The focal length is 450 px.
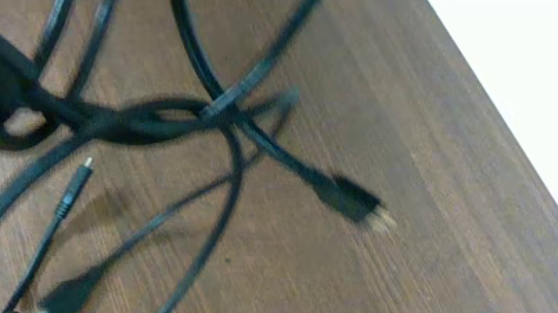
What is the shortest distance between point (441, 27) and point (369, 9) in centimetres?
9.6

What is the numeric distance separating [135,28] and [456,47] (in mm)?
366

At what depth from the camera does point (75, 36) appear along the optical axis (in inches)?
14.75

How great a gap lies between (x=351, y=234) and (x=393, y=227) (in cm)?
4.4

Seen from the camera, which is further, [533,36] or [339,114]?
[533,36]

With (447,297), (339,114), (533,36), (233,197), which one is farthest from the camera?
(533,36)

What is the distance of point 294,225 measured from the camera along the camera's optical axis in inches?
14.39

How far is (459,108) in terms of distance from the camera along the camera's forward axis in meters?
0.497

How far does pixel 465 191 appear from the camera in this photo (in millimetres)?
447

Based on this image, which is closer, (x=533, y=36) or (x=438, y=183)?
(x=438, y=183)

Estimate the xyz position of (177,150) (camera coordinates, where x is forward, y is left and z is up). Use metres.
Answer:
(0.359, 0.082, 0.005)

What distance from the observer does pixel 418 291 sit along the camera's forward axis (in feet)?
1.239

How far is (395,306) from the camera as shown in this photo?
364 mm

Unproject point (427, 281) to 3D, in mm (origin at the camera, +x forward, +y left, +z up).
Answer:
(385, -125, -107)

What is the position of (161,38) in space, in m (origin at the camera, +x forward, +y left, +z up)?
(0.404, 0.107, 0.107)

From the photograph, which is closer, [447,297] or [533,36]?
[447,297]

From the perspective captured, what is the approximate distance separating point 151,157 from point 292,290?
5.92 inches

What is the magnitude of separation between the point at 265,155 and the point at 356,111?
0.373ft

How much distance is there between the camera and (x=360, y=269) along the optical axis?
0.368 metres

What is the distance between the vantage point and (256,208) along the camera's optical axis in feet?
1.183

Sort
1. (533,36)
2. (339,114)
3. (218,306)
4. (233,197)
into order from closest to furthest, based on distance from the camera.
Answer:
1. (218,306)
2. (233,197)
3. (339,114)
4. (533,36)

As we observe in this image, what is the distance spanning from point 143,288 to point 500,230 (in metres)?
0.335

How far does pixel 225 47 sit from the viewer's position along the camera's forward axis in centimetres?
42.4
